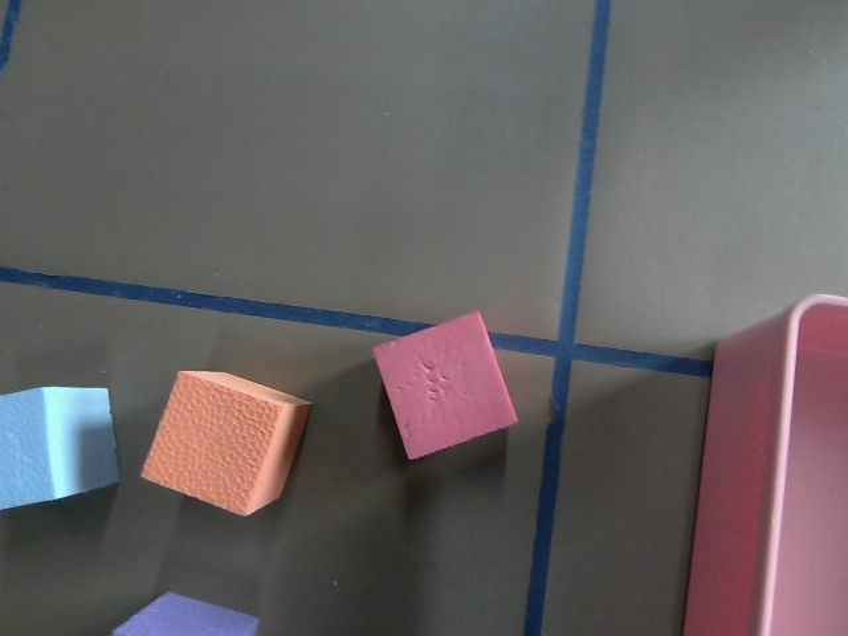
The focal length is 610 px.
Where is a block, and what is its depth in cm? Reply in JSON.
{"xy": [443, 378], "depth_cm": 32.0}
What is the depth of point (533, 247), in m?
0.383
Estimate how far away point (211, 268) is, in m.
0.394
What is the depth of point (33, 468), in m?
0.328
